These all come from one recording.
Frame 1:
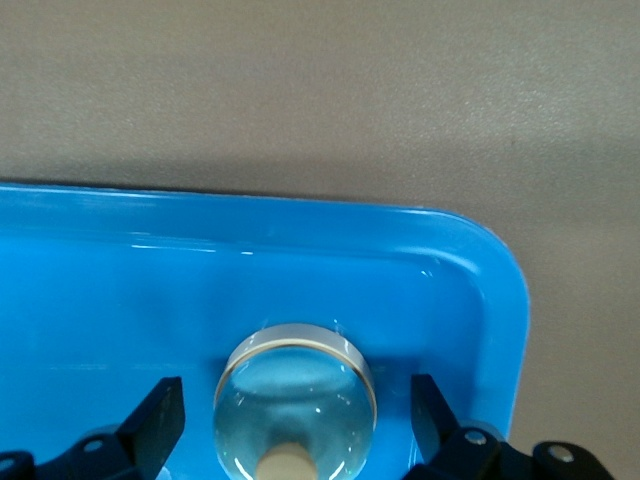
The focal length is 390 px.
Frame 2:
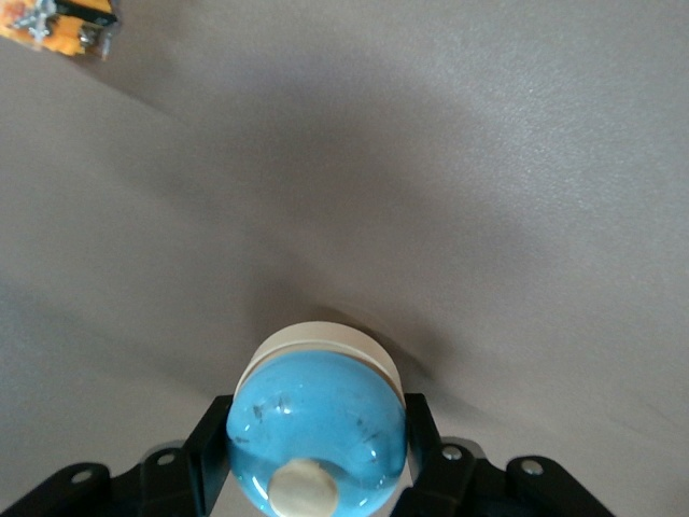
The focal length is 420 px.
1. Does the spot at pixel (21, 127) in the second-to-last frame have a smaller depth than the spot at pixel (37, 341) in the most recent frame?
Yep
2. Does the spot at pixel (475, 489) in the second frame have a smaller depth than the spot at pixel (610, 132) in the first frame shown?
Yep
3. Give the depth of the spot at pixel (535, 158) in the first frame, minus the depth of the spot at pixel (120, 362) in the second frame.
-3.2 cm
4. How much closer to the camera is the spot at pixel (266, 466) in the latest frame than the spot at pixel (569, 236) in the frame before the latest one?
2.9 cm
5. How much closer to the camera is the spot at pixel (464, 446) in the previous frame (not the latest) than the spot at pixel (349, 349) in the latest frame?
3.2 cm
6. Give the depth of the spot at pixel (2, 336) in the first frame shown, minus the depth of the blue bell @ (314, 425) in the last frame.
4.3 cm
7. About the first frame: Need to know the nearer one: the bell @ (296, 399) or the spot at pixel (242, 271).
The bell @ (296, 399)
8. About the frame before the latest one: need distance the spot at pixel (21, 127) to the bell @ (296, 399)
14.1 cm
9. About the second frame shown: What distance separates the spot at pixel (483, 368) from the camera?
15.4 cm
